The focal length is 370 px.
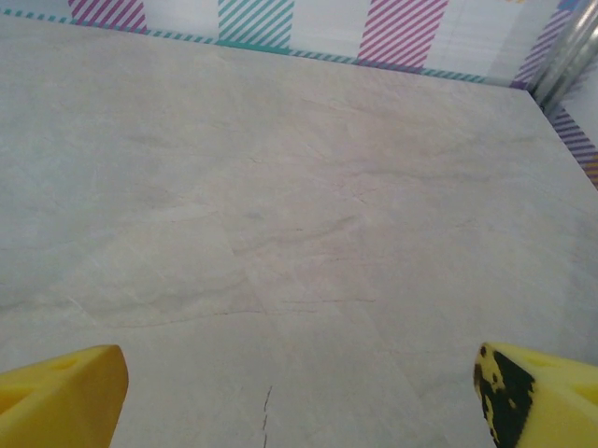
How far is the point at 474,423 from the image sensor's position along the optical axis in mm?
194

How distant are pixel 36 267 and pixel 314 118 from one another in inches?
10.13

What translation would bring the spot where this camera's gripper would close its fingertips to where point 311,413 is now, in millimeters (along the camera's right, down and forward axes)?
(7, 62, 94)

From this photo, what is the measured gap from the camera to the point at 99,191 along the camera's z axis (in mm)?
261

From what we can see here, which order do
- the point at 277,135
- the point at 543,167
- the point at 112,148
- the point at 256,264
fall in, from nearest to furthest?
the point at 256,264 → the point at 112,148 → the point at 277,135 → the point at 543,167

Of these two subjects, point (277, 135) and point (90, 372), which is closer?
point (90, 372)

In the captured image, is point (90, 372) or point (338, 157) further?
point (338, 157)

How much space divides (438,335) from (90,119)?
32.0 centimetres

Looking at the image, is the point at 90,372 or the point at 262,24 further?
the point at 262,24

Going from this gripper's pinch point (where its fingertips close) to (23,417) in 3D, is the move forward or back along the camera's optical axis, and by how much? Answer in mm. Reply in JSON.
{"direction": "back", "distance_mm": 31}

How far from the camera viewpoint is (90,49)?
0.383m

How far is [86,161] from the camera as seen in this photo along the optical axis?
279mm

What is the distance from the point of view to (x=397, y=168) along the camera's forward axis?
12.76 inches

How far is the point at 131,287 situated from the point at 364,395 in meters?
0.147

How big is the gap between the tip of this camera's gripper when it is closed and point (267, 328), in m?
0.124

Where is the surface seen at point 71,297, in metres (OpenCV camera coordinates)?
(-0.128, 0.041, 0.209)

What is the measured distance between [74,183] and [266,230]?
0.144 m

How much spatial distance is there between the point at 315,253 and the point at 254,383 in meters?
0.094

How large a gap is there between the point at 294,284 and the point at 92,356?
15.9 cm

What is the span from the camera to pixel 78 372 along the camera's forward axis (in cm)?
7.6

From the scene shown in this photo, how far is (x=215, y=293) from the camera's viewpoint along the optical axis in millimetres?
223

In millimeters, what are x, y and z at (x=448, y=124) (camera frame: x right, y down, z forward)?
(161, -105, 382)

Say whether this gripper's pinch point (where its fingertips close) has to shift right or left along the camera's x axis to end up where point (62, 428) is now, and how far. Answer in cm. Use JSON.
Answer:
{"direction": "left", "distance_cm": 4.7}

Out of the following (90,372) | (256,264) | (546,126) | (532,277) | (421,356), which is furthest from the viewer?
(546,126)

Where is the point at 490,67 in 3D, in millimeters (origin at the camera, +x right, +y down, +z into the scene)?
(258, -208, 480)

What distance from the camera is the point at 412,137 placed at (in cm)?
35.8

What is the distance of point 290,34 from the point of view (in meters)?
0.450
